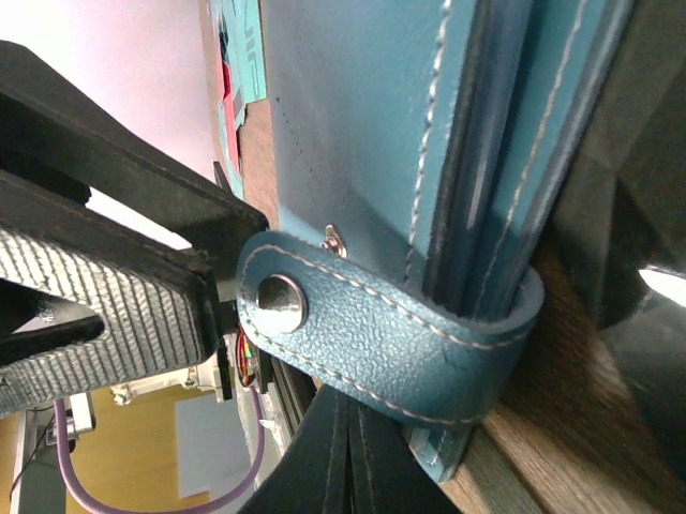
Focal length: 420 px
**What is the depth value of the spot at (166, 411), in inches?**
The spot at (166, 411) sits about 161.6 inches away.

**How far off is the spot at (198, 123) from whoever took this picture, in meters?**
About 0.613 meters.

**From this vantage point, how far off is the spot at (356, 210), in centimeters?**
Roughly 8.0 centimeters from the viewpoint.

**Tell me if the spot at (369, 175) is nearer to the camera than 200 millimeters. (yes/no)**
Yes

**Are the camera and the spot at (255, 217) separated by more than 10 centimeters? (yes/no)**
No

